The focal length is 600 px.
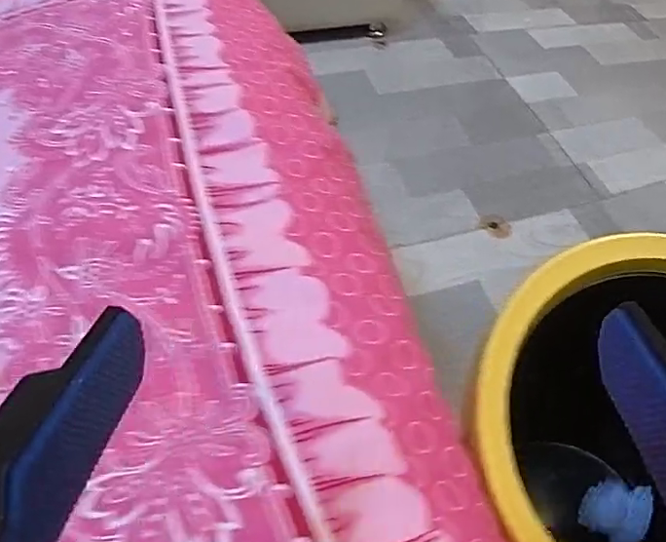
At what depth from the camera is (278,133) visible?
0.368m

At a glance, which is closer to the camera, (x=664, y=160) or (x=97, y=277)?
(x=97, y=277)

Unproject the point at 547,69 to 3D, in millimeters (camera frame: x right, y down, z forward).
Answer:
(513, -466, 1300)

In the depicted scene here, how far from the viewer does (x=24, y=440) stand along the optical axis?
0.077 meters

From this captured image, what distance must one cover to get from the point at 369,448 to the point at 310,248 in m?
0.119

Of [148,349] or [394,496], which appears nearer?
[394,496]

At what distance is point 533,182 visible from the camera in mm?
1060

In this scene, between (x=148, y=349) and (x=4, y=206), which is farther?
(x=4, y=206)

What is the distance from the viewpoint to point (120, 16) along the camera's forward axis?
44.2 centimetres

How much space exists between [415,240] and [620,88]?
0.722 metres

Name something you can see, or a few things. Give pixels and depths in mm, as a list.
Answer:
- pink embossed quilt (139,193): 325 mm

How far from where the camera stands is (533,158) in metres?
1.103

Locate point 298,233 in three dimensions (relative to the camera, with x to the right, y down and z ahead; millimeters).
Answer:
(-18, -20, 320)

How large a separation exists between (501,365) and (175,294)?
171 mm

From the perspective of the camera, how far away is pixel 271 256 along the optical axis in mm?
307

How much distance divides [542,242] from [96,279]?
83.4 cm

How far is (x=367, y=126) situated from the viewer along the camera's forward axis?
3.789 feet

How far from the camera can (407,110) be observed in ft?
3.895
